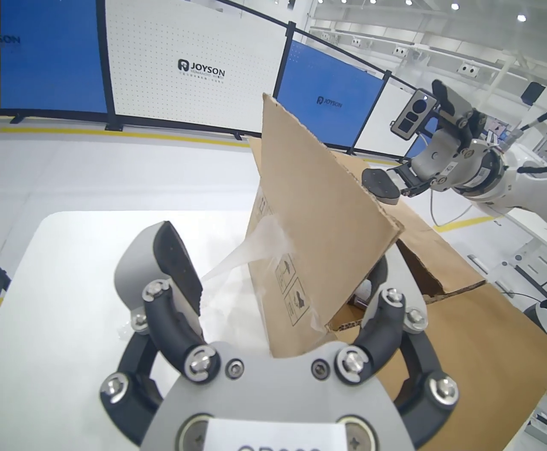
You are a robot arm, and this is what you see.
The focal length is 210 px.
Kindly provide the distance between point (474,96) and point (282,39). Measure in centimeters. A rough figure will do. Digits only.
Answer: 609
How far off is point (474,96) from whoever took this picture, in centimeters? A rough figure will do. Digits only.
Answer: 482
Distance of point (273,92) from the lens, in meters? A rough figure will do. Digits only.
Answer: 2.15
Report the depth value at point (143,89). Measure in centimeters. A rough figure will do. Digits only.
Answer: 170
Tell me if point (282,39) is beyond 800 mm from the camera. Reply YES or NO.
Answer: YES
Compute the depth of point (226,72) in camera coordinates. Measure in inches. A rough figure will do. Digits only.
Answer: 73
